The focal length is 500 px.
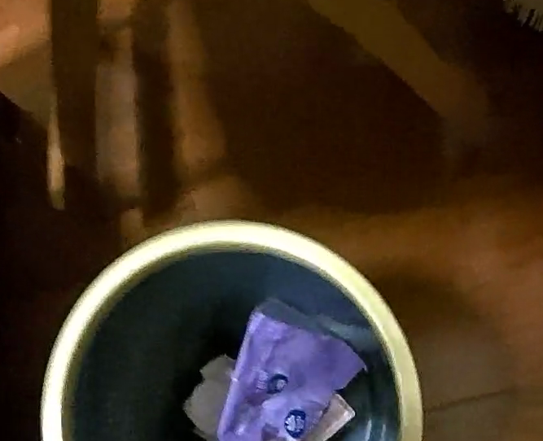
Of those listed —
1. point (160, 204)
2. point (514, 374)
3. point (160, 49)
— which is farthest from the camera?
point (160, 49)

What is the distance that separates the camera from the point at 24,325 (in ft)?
1.955

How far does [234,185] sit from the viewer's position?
1.949ft

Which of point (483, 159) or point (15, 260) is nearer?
point (483, 159)

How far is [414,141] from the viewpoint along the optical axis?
56.1cm

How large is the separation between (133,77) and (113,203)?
0.201 metres

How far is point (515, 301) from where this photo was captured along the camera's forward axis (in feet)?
1.551

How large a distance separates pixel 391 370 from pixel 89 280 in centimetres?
44.1

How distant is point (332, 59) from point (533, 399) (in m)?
0.468

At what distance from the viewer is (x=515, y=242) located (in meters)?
0.493

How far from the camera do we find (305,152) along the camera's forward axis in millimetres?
587

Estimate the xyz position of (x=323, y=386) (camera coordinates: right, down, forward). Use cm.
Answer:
(4.2, 13.0, 37.8)

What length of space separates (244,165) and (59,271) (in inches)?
10.79

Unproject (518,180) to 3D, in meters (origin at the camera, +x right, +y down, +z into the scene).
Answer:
(0.274, -0.059, 0.516)

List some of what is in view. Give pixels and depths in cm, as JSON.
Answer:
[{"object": "purple plastic wrapper", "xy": [281, 379], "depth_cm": 37.4}]

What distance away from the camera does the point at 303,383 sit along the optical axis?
1.235 ft

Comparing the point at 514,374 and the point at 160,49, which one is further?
the point at 160,49

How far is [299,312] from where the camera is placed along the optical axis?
37.2 cm
